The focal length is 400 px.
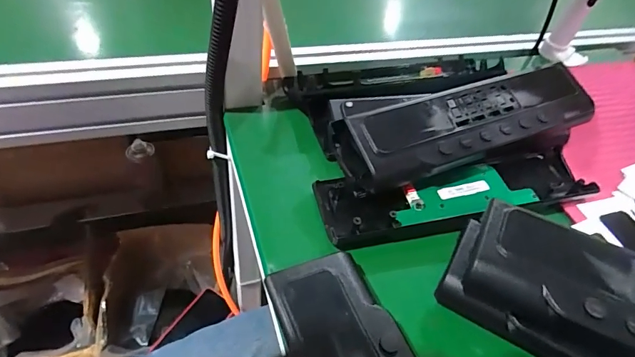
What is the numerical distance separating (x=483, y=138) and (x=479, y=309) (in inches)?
5.72

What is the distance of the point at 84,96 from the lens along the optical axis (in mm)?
433

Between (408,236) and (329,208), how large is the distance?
69 millimetres

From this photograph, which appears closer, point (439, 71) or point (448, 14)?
point (439, 71)

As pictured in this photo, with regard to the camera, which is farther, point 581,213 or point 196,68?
point 196,68

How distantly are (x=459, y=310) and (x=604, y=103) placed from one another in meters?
0.358

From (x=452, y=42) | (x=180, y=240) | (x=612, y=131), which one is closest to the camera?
(x=612, y=131)

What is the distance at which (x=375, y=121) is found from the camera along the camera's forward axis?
1.100 feet

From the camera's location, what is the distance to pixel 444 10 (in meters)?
1.358

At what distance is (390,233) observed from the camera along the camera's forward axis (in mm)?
316

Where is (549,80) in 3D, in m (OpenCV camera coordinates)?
(0.224, -0.095, 0.384)

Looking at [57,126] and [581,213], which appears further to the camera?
[57,126]

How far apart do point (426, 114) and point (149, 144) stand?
797mm

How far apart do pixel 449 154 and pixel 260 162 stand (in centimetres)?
16.6

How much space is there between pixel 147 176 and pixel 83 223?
7.58 inches

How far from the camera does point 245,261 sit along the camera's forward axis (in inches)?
27.06

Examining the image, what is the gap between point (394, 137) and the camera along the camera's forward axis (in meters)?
0.329

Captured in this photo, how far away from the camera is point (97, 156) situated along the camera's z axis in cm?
100.3

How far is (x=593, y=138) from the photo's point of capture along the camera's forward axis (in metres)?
0.436

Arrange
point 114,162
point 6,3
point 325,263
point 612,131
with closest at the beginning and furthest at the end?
point 325,263 → point 612,131 → point 114,162 → point 6,3

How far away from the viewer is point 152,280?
0.903m

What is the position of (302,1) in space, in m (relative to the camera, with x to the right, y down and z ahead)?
(-0.047, -0.568, 1.283)

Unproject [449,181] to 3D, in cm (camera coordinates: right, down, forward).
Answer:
(11.9, 0.3, 36.0)
